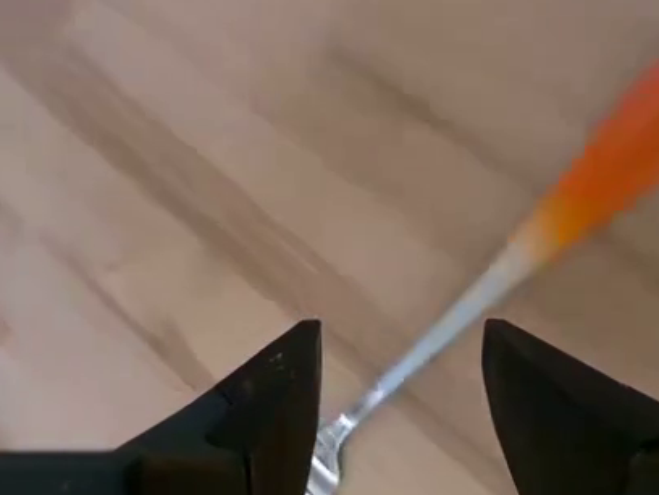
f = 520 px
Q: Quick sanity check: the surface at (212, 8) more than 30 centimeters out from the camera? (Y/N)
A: N
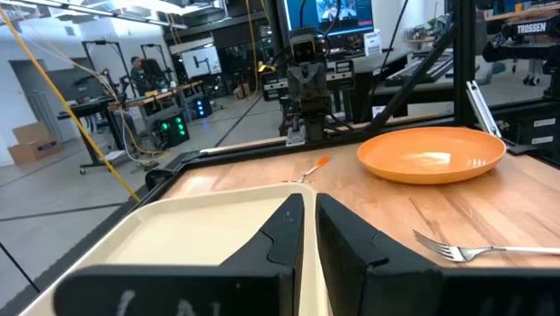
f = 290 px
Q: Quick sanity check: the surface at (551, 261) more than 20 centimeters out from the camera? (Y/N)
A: Y
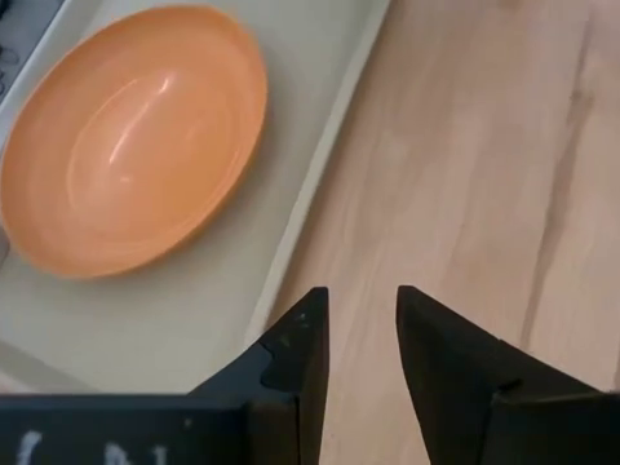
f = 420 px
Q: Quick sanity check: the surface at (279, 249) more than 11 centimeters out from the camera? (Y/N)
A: Y
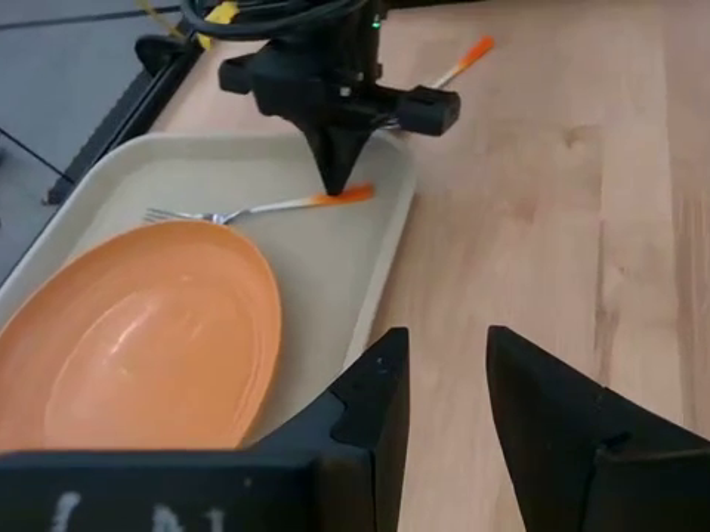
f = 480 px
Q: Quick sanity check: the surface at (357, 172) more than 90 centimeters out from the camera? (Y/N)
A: N
